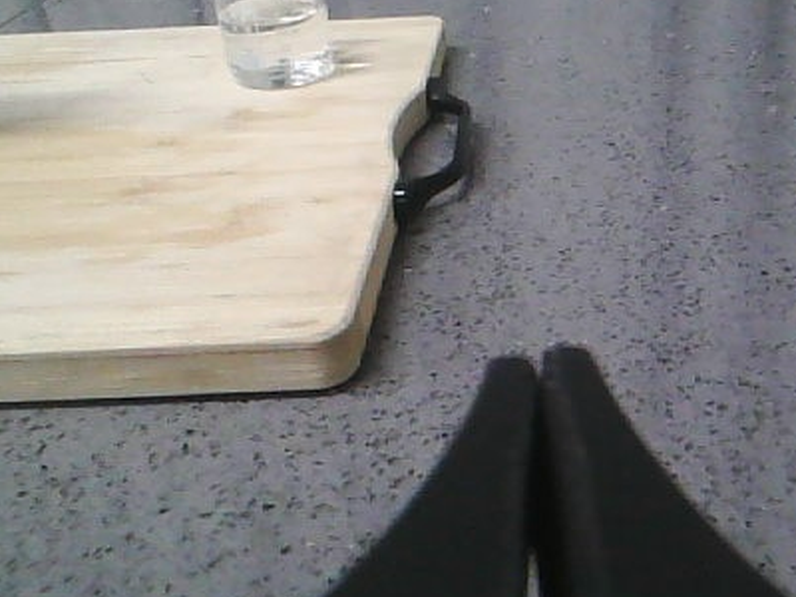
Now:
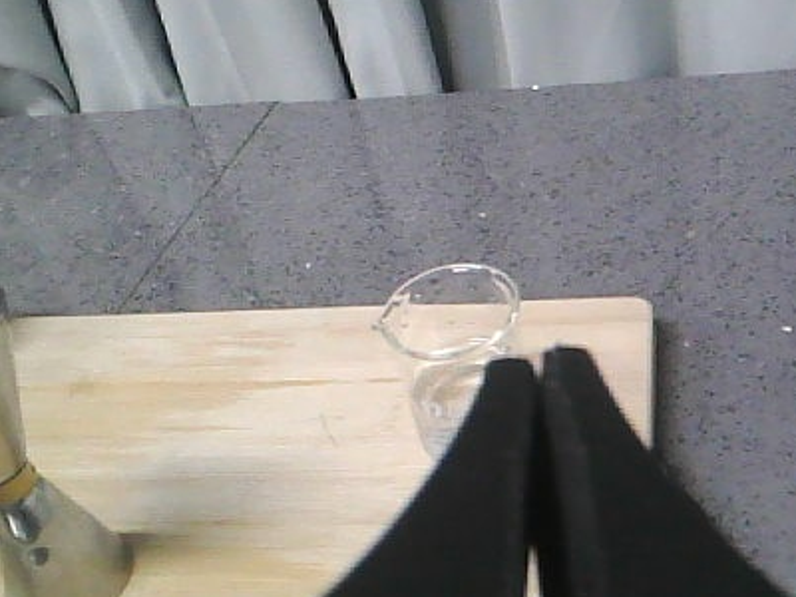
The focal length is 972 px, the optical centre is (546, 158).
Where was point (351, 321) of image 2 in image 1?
[174, 33]
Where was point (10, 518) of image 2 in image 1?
out of view
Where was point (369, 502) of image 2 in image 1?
[178, 103]
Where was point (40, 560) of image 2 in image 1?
out of view
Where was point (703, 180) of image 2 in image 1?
out of view
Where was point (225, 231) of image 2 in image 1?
[59, 18]
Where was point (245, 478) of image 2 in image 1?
[65, 100]
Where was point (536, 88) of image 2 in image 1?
out of view
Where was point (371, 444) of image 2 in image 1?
[184, 81]
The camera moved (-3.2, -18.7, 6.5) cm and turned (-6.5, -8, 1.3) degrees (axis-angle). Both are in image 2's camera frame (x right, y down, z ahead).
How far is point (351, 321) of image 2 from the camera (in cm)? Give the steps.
In image 1: (174, 33)
Lens distortion: small
With the camera's turn undone = (174, 33) rotated by (6.5, 8, -1.3) degrees = (313, -67)
Parallax in y = -67 − 321 = -388 px
Pixels from centre = -67 − 158 = -225 px
Depth = (focal length × move down − pixels from centre × move ahead) / parallax = (972 × (-18.7) − (-225) × 6.5) / (-388) = (-18176.4 − (-1462.5)) / (-388) = -16713.9 / (-388) = 43.1 cm
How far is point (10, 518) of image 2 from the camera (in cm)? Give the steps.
In image 1: out of view, so can't triangulate
Estimated depth ≈ 30.8 cm
